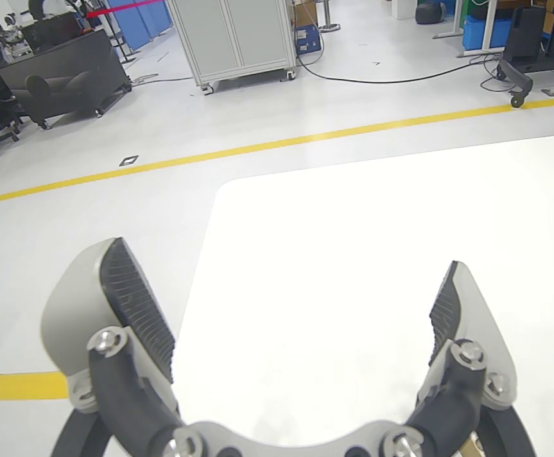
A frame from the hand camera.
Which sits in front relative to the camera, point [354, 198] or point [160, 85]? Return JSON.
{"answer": "point [354, 198]"}
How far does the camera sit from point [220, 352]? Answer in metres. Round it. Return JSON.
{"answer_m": 0.3}
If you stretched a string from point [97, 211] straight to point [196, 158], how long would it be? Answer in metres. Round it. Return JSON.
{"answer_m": 0.7}
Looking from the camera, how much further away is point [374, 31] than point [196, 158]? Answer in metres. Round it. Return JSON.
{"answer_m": 1.3}
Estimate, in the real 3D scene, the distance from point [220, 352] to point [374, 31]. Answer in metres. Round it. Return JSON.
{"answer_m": 4.3}
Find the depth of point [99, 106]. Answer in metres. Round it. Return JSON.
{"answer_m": 3.9}
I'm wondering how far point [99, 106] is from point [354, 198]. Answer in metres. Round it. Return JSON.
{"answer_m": 4.4}
